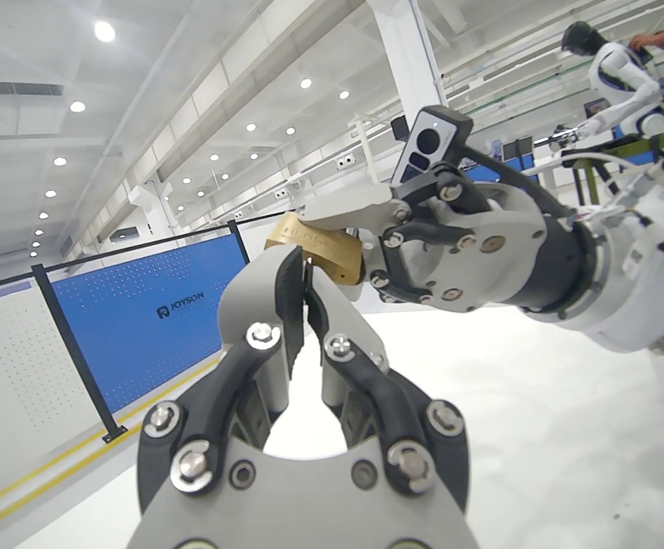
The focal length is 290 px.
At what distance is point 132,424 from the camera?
175.1cm

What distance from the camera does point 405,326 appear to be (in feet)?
2.04

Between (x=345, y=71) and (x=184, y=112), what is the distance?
4032 millimetres

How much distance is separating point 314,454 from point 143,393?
2101 mm

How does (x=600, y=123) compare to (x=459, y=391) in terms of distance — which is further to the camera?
(x=600, y=123)

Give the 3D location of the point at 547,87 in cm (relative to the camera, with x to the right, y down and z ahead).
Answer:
(455.7, -392.5, 595.5)

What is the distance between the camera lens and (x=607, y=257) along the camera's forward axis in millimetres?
164

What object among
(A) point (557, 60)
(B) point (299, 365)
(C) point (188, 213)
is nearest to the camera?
(B) point (299, 365)

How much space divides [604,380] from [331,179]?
26.521ft

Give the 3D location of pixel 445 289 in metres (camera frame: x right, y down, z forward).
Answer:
(0.065, 0.009, 0.168)

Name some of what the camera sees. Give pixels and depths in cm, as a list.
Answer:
- lock (316,247): 14.3 cm

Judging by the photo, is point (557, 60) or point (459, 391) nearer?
point (459, 391)

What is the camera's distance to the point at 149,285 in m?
2.01

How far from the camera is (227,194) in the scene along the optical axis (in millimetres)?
8805

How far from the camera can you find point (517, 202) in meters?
0.15

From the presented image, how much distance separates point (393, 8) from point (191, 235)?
5.70 metres

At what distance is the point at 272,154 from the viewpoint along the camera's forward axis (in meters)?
8.36

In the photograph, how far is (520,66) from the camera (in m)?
6.04
